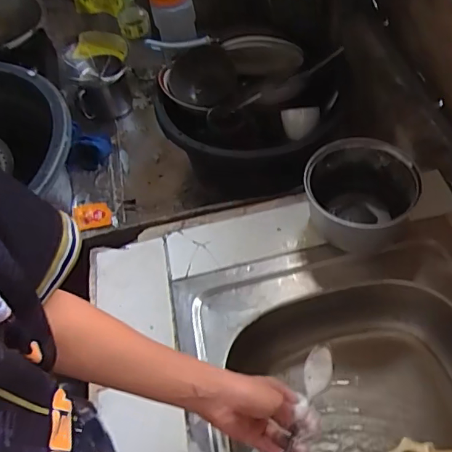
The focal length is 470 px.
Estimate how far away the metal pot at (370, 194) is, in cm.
75.8
